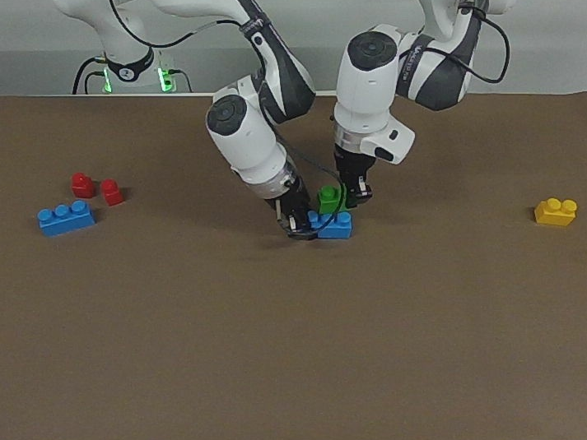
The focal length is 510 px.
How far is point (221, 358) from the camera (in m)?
0.87
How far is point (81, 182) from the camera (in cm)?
103.6
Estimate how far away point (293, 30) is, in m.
1.85
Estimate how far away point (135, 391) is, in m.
0.83
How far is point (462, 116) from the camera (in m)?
1.21
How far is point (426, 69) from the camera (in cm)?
74.4
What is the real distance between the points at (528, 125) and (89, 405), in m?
1.09
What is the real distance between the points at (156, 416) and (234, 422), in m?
0.12
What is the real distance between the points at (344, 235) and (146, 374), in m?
0.44
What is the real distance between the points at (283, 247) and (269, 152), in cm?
27.0
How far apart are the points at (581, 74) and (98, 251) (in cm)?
202.0
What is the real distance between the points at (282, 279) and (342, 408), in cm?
25.0
